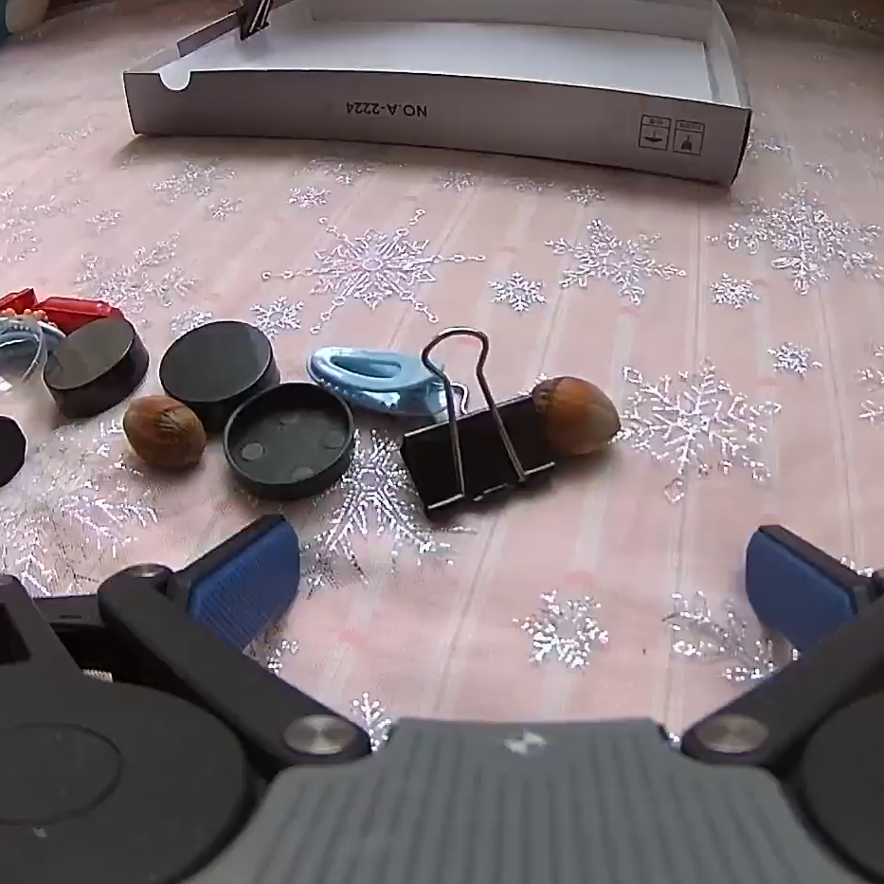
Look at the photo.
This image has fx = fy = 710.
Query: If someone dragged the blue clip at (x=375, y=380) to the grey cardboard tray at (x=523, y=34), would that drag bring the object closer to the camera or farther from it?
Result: farther
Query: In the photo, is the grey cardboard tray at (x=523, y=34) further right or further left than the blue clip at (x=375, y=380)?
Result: right
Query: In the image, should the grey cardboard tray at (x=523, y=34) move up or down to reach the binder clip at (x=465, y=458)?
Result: down
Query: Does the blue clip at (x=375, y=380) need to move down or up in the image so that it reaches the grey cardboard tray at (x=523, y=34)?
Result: up
